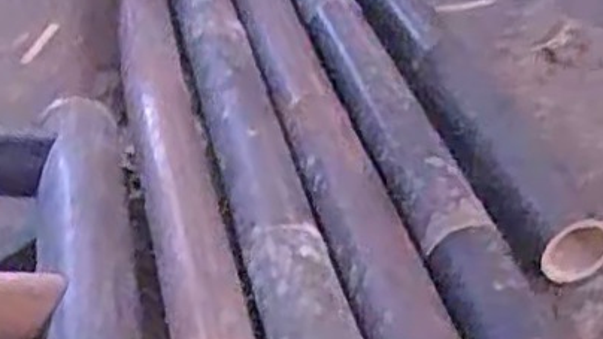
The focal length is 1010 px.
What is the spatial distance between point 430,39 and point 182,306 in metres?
0.608

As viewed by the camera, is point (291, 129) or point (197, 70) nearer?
point (291, 129)

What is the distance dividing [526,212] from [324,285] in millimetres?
317

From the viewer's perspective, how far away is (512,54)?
1290mm

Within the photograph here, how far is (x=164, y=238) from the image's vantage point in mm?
955

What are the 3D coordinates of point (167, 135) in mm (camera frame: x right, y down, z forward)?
(-144, -37, 1090)

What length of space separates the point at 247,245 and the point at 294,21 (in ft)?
1.814

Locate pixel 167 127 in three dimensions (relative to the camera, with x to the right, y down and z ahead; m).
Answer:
(-0.145, -0.046, 1.102)

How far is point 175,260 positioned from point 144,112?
220 mm

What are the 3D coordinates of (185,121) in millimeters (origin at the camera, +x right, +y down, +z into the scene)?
(-130, -54, 1137)

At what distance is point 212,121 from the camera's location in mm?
1091

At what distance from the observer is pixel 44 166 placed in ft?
3.313

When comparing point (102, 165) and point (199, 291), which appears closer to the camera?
point (199, 291)

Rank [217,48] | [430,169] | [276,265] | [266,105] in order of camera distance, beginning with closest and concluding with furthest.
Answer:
[276,265], [430,169], [266,105], [217,48]

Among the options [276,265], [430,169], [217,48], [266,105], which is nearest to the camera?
[276,265]

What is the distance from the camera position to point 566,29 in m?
1.231

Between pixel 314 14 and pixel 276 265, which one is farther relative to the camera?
pixel 314 14

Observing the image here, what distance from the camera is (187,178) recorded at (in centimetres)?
100.9

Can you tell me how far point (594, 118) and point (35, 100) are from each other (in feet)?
2.370

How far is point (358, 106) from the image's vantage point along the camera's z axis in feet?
3.589

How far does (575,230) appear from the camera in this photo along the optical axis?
34.87 inches

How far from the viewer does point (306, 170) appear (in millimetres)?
977

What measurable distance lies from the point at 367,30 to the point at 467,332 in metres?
0.593
